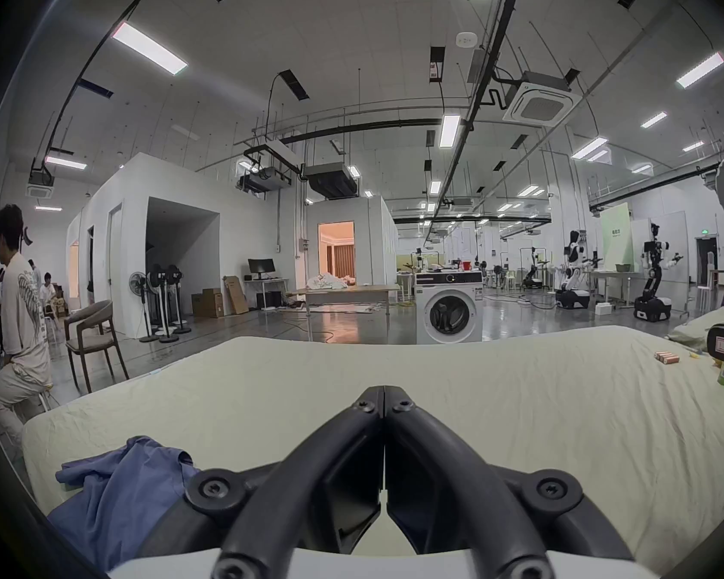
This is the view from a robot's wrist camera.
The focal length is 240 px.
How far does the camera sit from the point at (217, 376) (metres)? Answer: 0.677
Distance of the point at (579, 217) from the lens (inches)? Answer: 188.2
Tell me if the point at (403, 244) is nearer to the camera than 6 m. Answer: No
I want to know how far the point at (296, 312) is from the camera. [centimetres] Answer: 554.3
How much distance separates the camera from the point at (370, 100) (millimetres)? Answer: 4901
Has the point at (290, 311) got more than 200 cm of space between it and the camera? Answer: Yes
